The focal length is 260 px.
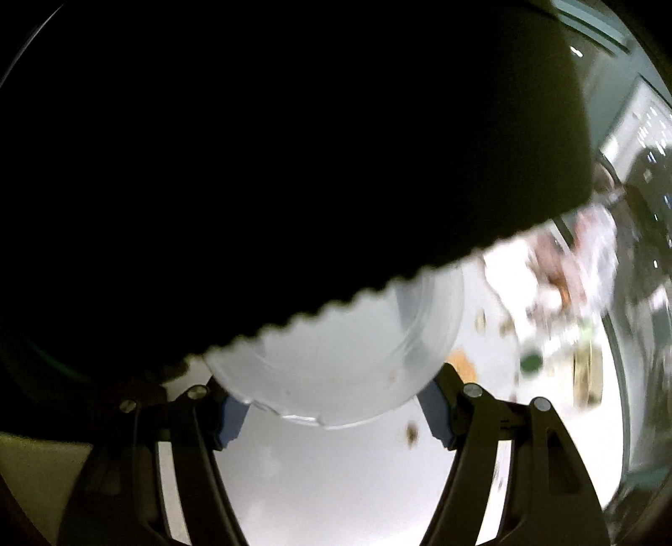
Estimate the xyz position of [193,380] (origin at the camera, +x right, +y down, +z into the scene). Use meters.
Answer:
(-0.150, 0.109, 0.230)

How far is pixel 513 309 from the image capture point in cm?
34.8

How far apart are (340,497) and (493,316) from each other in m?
0.32

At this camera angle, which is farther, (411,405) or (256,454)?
(411,405)

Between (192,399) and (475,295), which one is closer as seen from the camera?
(192,399)

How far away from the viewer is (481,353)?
11.91 inches

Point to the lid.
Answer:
(336,370)

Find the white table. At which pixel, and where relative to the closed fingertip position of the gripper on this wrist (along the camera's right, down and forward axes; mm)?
(336, 483), offset (2, 177, 76)

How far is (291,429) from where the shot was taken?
9.08 inches

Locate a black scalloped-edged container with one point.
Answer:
(294,147)

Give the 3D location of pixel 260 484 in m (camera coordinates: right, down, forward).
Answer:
(-0.076, 0.212, 0.193)

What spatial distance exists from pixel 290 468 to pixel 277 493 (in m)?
0.03

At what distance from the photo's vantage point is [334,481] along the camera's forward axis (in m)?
0.21

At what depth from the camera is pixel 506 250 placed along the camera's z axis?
1.215 ft

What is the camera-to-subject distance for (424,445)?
0.23 metres

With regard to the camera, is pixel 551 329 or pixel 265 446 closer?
pixel 265 446

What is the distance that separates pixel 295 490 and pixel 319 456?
48 millimetres

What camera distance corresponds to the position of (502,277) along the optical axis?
379 mm

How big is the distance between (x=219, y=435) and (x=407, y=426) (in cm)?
24.9

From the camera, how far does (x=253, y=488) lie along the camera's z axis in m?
0.19
